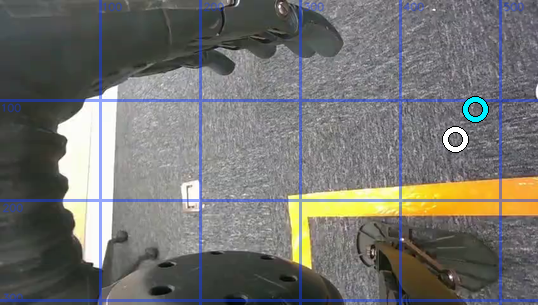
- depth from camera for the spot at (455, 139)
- 8.3 inches
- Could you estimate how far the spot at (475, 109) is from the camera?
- 8.0 inches
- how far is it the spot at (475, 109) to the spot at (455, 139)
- 1.0 inches
